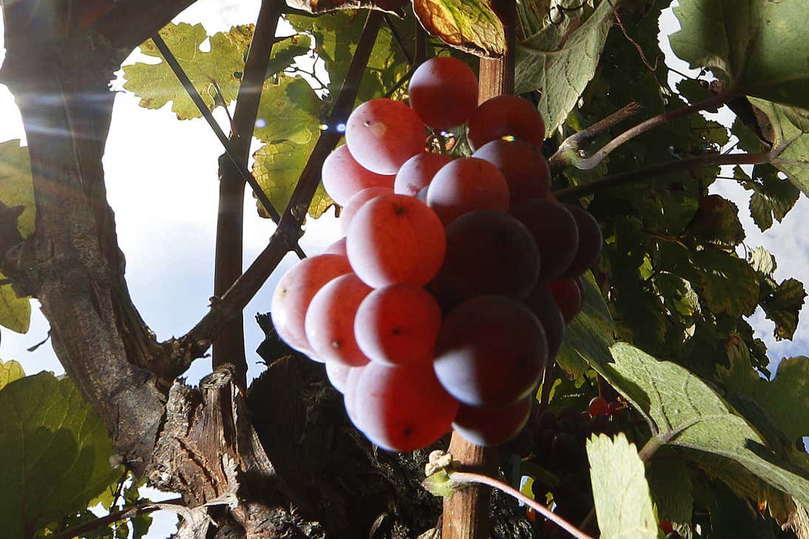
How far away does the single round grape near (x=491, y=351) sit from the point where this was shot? around 16.4 cm
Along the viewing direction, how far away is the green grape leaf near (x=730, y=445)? around 25.0 cm
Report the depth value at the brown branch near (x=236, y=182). around 37.2 cm
